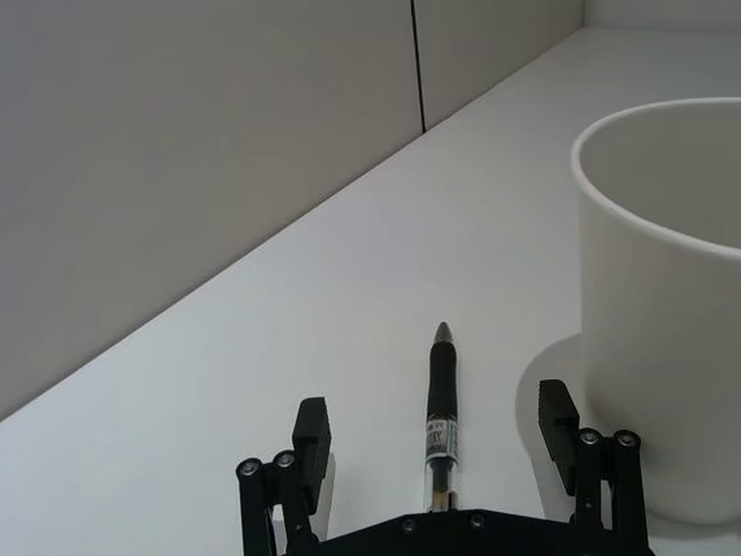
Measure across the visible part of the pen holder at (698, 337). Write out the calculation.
Physical span ≈ 13.2 cm
Edges: (698, 99), (698, 522)
Span in pixels = 522 - 99 = 423 px
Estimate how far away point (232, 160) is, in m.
0.299
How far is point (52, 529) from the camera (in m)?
0.183
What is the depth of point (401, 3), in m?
0.391
